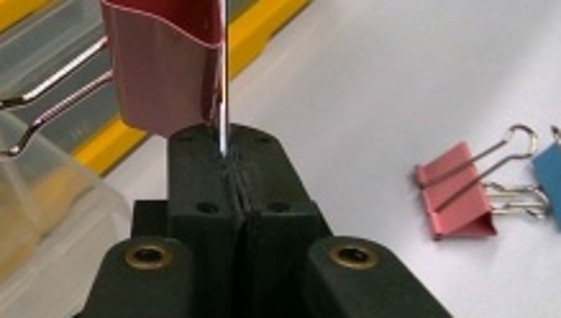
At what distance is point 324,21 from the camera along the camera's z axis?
0.383 metres

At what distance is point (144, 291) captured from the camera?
66mm

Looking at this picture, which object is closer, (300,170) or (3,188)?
(3,188)

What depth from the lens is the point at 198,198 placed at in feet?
0.285

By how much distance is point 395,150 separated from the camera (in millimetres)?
306

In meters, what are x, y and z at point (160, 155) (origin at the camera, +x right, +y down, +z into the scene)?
(-0.066, -0.002, 0.299)

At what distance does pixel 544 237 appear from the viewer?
0.271 metres

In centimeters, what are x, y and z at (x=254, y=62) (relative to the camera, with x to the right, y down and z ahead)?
(-1.7, -6.0, 35.4)

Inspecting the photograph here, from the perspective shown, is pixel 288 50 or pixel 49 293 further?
pixel 288 50

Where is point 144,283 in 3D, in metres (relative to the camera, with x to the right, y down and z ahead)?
(-0.017, 0.016, 0.068)

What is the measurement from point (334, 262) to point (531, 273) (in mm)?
210

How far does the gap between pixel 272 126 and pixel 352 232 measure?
0.258 ft

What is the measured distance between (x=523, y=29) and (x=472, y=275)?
0.621 ft

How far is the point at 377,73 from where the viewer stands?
347 millimetres

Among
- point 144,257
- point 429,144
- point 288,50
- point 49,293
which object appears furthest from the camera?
point 288,50

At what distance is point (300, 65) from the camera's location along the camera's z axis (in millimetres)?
352

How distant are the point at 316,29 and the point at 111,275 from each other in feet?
1.074

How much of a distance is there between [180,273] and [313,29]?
32.4cm

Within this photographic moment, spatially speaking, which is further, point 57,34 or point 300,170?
point 300,170

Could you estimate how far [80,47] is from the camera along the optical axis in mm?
227

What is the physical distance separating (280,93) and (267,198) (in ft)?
0.821

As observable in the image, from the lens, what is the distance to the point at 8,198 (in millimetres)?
212

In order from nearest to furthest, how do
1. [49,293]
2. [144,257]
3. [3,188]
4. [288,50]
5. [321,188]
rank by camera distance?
[144,257]
[3,188]
[49,293]
[321,188]
[288,50]
